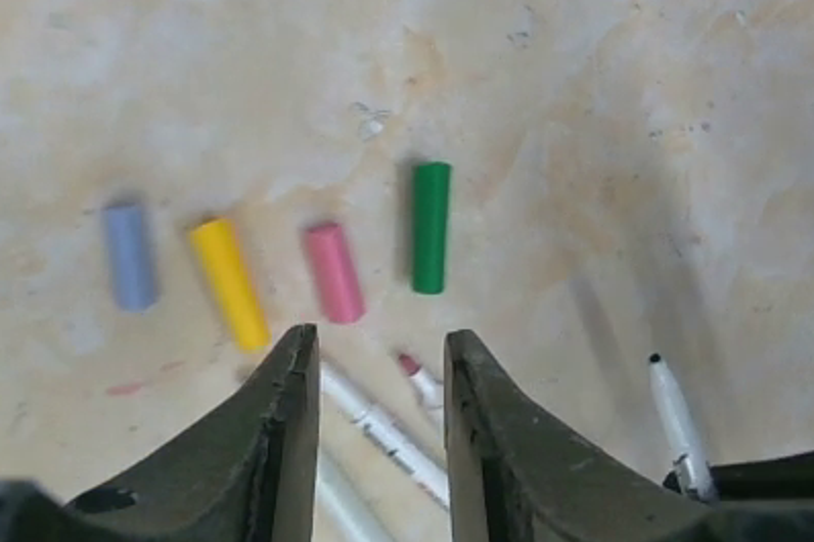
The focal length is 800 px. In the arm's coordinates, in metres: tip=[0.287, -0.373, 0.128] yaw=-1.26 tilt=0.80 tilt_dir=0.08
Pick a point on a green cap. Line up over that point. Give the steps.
Green cap: pixel (432, 181)
Spot straight below the gripper: (314, 279)
Gap right in the picture: about 0.037 m
Gap up in the picture: about 0.030 m
Picture right, in the arm's axes = (cos(yaw), sin(yaw)) = (cos(-1.26), sin(-1.26)) = (0.306, -0.952)
Picture up, in the arm's axes = (-sin(yaw), cos(yaw)) = (0.952, 0.306)
Move = gap right * picture right + gap up * picture up = 0.037 * (0.306, -0.952) + 0.030 * (0.952, 0.306) = (0.040, -0.026) m
Target = tip + move = (0.287, -0.373) + (0.040, -0.026) = (0.327, -0.399) m
Distance to move = sqrt(0.040^2 + (-0.026)^2) = 0.048 m
Lined up before moving (within 0.02 m)? 0.048 >= 0.02, so no
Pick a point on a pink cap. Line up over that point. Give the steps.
Pink cap: pixel (326, 246)
Spot straight below the gripper: (314, 279)
Gap right in the picture: about 0.004 m
Gap up in the picture: about 0.010 m
Picture right, in the arm's axes = (cos(yaw), sin(yaw)) = (cos(-1.26), sin(-1.26)) = (0.306, -0.952)
Picture up, in the arm's axes = (-sin(yaw), cos(yaw)) = (0.952, 0.306)
Move = gap right * picture right + gap up * picture up = 0.004 * (0.306, -0.952) + 0.010 * (0.952, 0.306) = (0.011, -0.001) m
Target = tip + move = (0.287, -0.373) + (0.011, -0.001) = (0.298, -0.374) m
Distance to move = sqrt(0.011^2 + (-0.001)^2) = 0.011 m
Lined up before moving (within 0.02 m)? 0.011 < 0.02, so yes
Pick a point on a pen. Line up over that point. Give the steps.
Pen: pixel (367, 416)
Spot straight below the gripper: (314, 279)
Gap right in the picture: about 0.017 m
Gap up in the picture: about -0.046 m
Picture right, in the arm's axes = (cos(yaw), sin(yaw)) = (cos(-1.26), sin(-1.26)) = (0.306, -0.952)
Picture up, in the arm's axes = (-sin(yaw), cos(yaw)) = (0.952, 0.306)
Move = gap right * picture right + gap up * picture up = 0.017 * (0.306, -0.952) + (-0.046) * (0.952, 0.306) = (-0.039, -0.030) m
Target = tip + move = (0.287, -0.373) + (-0.039, -0.030) = (0.248, -0.403) m
Distance to move = sqrt((-0.039)^2 + (-0.030)^2) = 0.049 m
Lined up before moving (within 0.02 m)? 0.049 >= 0.02, so no
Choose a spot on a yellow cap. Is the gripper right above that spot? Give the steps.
Yellow cap: pixel (213, 242)
Spot straight below the gripper: (314, 279)
Gap right in the picture: about -0.031 m
Gap up in the picture: about 0.013 m
Picture right, in the arm's axes = (cos(yaw), sin(yaw)) = (cos(-1.26), sin(-1.26)) = (0.306, -0.952)
Picture up, in the arm's axes = (-sin(yaw), cos(yaw)) = (0.952, 0.306)
Move = gap right * picture right + gap up * picture up = -0.031 * (0.306, -0.952) + 0.013 * (0.952, 0.306) = (0.003, 0.033) m
Target = tip + move = (0.287, -0.373) + (0.003, 0.033) = (0.290, -0.340) m
Distance to move = sqrt(0.003^2 + 0.033^2) = 0.033 m
Lined up (within 0.02 m)? 0.033 >= 0.02, so no
